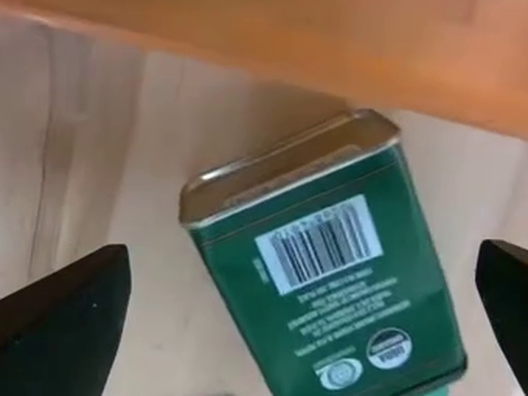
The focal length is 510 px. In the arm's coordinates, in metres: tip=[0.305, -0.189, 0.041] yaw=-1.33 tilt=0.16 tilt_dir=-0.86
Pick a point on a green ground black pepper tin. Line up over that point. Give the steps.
Green ground black pepper tin: pixel (300, 218)
Spot straight below the gripper: (300, 236)
Error right in the picture: about 0.000 m
Error up in the picture: about 0.005 m
Picture right, in the arm's axes = (cos(yaw), sin(yaw)) = (cos(-1.33), sin(-1.33)) = (0.238, -0.971)
Picture up, in the arm's axes = (-sin(yaw), cos(yaw)) = (0.971, 0.238)
Move = error right * picture right + error up * picture up = 0.000 * (0.238, -0.971) + 0.005 * (0.971, 0.238) = (0.005, 0.001) m
New position = tip + move = (0.305, -0.189) + (0.005, 0.001) = (0.310, -0.188) m
Distance to move = sqrt(0.005^2 + 0.001^2) = 0.005 m
Lined up before the move (within 0.02 m)? 0.005 < 0.02, so yes
